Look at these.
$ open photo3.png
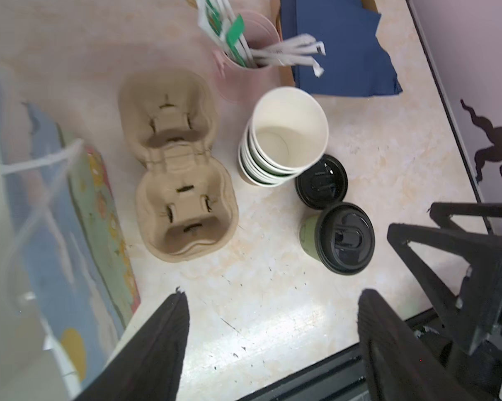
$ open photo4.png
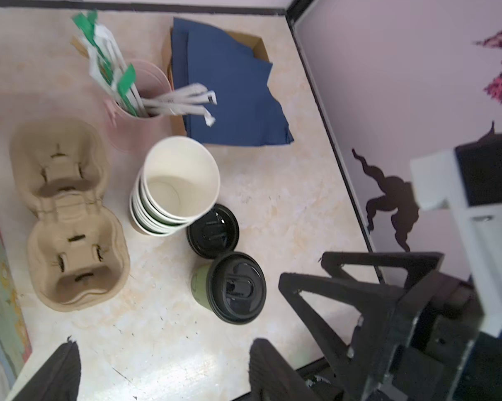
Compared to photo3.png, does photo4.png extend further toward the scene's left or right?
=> Right.
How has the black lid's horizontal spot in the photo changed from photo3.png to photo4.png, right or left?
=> Left.
